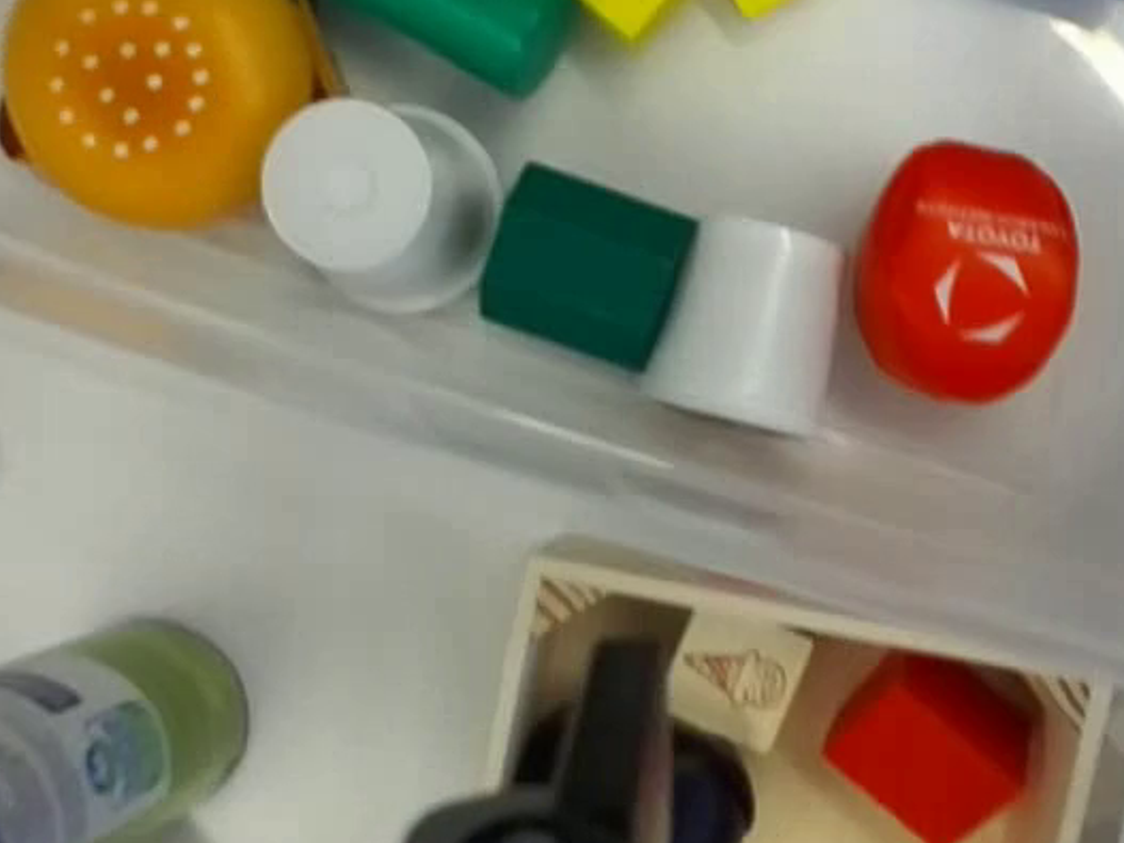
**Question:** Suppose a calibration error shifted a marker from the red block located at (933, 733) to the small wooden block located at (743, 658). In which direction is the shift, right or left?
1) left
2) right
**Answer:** 1

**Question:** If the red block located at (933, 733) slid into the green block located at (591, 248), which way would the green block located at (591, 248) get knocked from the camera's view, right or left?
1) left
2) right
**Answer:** 1

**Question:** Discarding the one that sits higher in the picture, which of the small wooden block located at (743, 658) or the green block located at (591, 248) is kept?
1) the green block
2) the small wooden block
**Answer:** 2

